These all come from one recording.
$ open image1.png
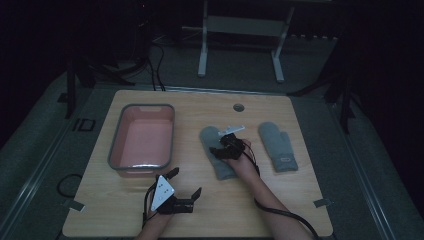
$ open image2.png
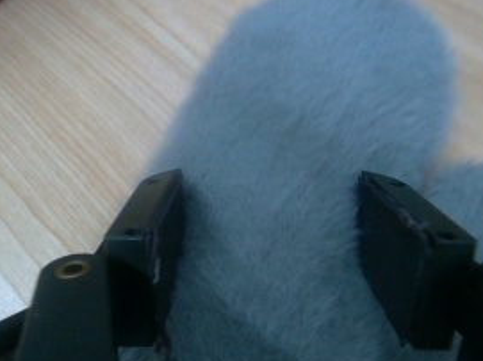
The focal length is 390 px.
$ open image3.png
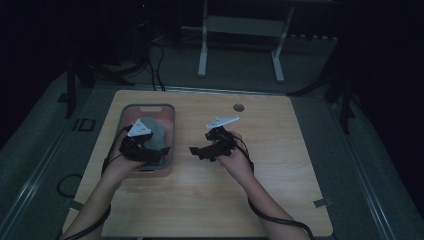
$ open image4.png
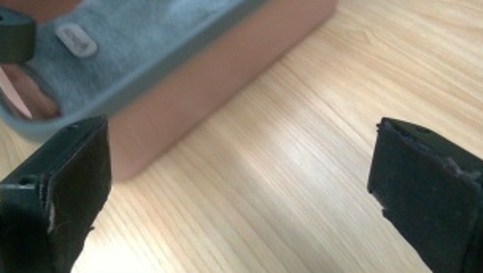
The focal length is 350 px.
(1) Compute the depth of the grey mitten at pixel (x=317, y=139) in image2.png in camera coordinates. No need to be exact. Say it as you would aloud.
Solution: Ten centimetres.
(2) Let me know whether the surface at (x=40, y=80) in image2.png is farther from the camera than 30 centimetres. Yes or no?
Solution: No.
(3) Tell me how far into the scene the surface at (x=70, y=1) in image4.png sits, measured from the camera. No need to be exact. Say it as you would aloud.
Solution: Twenty-eight centimetres.
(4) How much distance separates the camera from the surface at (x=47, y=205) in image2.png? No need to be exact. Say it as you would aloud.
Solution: Thirteen centimetres.
